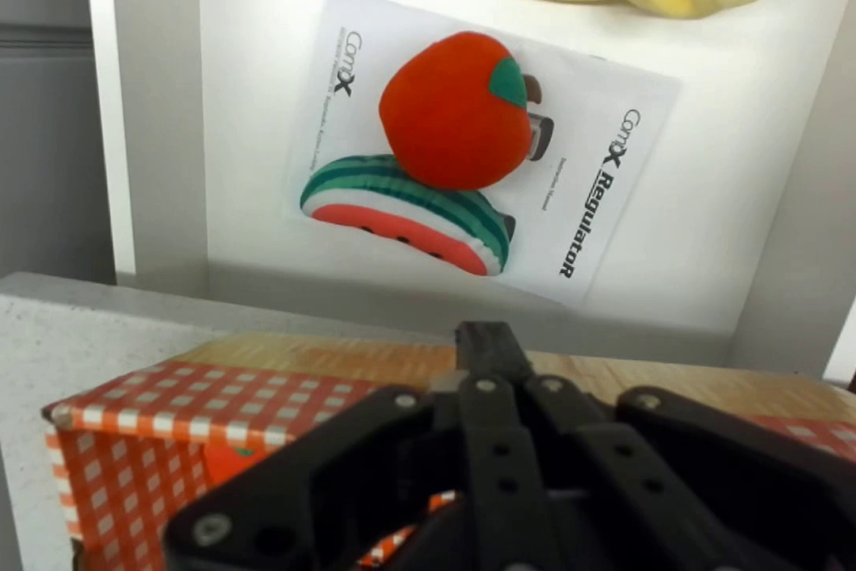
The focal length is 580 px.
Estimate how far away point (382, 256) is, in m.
0.405
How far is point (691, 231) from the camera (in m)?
0.368
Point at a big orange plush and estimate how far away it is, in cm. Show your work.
Position in the image: (455, 93)
Edges: (428, 47), (489, 184)
Size in pixels = √((489 − 428)² + (184 − 47)²) = 150 px
Real size ≈ 7.8 cm
Depth = focal length × real size / size in pixels = 580 × 7.8 / 150 = 30.2 cm
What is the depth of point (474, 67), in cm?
28.5
